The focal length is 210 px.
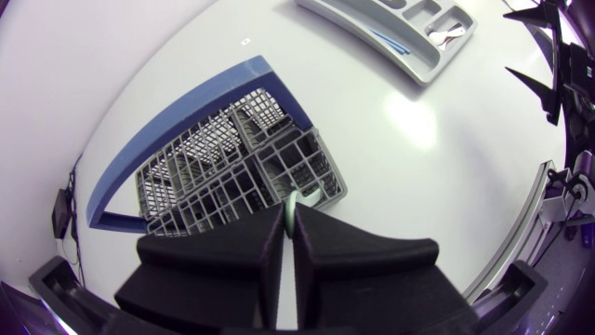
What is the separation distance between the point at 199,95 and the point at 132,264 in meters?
0.47

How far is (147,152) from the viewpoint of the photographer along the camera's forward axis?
102 mm

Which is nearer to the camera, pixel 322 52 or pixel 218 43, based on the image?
pixel 322 52

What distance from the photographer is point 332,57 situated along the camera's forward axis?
13.20 inches

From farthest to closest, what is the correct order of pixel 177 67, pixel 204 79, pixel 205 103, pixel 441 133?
pixel 177 67 > pixel 204 79 > pixel 441 133 > pixel 205 103

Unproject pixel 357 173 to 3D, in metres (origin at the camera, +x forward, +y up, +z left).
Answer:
(0.277, -0.030, -0.094)

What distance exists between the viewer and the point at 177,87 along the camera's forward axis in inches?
16.25

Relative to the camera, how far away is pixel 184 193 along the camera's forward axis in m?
0.19

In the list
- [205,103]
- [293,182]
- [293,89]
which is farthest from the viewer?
[293,89]

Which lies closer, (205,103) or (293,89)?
(205,103)

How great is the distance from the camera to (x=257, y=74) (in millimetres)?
104

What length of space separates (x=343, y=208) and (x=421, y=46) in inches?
11.98

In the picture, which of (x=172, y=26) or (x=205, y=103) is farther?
(x=172, y=26)

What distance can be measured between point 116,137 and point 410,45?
0.72 metres

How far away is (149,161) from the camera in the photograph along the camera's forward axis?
221 millimetres

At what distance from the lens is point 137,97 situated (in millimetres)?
454

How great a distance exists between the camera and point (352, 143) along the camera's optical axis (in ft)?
0.95

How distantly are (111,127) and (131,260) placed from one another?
0.39 m

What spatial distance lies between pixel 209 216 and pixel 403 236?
0.24 metres

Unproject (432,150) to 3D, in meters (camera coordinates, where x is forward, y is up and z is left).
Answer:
(0.256, 0.002, -0.210)

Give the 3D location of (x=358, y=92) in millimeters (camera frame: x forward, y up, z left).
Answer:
(307, 92, -108)

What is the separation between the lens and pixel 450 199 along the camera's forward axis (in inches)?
9.10

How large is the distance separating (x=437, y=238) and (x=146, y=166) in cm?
40.0
